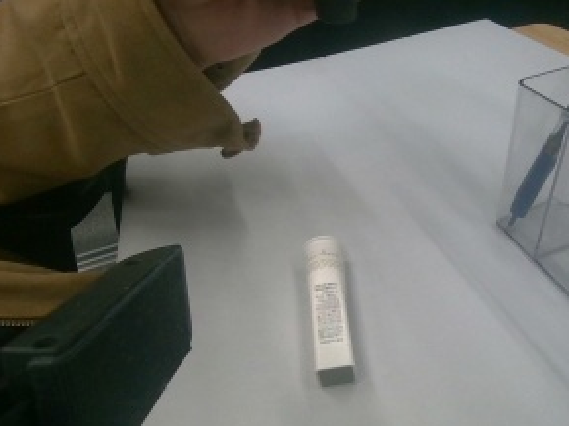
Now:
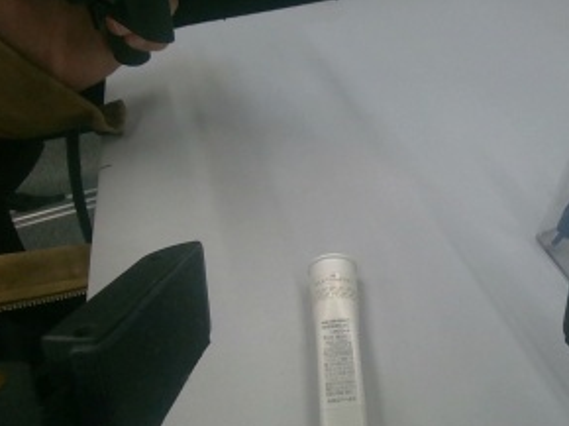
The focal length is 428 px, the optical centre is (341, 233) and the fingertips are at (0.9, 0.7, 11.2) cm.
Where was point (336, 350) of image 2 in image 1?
[327, 305]
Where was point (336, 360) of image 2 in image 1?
[327, 312]
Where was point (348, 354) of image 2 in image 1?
[336, 307]
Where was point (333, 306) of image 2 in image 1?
[324, 273]
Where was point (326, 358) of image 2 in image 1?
[318, 311]
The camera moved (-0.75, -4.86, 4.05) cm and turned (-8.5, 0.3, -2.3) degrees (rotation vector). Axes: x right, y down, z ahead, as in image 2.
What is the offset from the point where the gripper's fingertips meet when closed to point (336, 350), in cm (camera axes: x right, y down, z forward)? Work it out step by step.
Same point in image 1: (327, 305)
Lens distortion: small
Corrected for the turn = (327, 305) rotated by (8.5, -0.3, 2.3) degrees = (323, 240)
Parallax in y = 240 - 350 = -110 px
Pixels from centre = 240 - 233 = 7 px
Depth = (focal length · move down - pixels from centre · move ahead) / parallax = (428 · (-4.86) - 7 · 4.05) / (-110) = (-2080.08 - 28.35) / (-110) = -2108.43 / (-110) = 19.2 cm
Right of the camera = (x - centre x) · depth / focal length = (336 - 341) · 19.2 / 428 = -0.2 cm
Down from the camera = (y - centre y) · depth / focal length = (350 - 233) · 19.2 / 428 = 5.2 cm
Offset = (right, down, depth) - fingertips = (-0.2, 5.2, 19.2) - (0.9, 0.7, 11.2) = (-1.1, 4.5, 8.0) cm
Between the fingers? no
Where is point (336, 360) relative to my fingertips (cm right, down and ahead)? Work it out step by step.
Same point in image 1: (327, 312)
Lens distortion: small
Corrected for the turn = (327, 312) rotated by (8.5, -0.3, 2.3) degrees = (323, 247)
Parallax in y = 247 - 360 = -113 px
Pixels from centre = 247 - 233 = 14 px
Depth = (focal length · move down - pixels from centre · move ahead) / parallax = (428 · (-4.86) - 14 · 4.05) / (-113) = (-2080.08 - 56.7) / (-113) = -2136.78 / (-113) = 18.9 cm
Right of the camera = (x - centre x) · depth / focal length = (336 - 341) · 18.9 / 428 = -0.2 cm
Down from the camera = (y - centre y) · depth / focal length = (360 - 233) · 18.9 / 428 = 5.6 cm
Offset = (right, down, depth) - fingertips = (-0.2, 5.6, 18.9) - (0.9, 0.7, 11.2) = (-1.1, 4.9, 7.7) cm
Between the fingers? no
